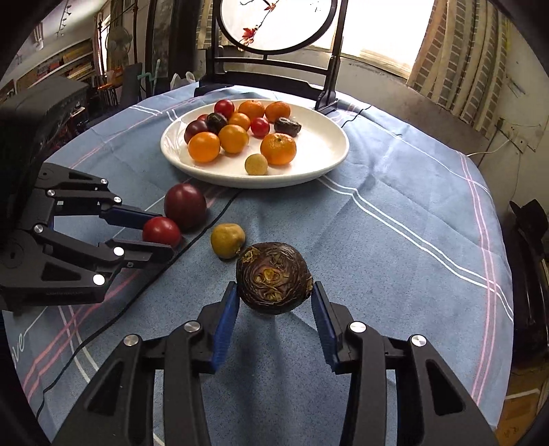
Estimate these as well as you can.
Report the depth value at point (299, 145). A rough figure will do. 28 centimetres
Report the depth value at point (183, 304). A rough figure will do. 14 centimetres
Report the depth value at point (353, 169). A rough figure will do. 27 centimetres
Report the depth value at point (297, 218). A rough figure will do. 20 centimetres
Report the depth value at point (147, 229). A rough figure will do. 14 centimetres
Report the depth value at point (402, 234). A rough figure will do. 20 centimetres
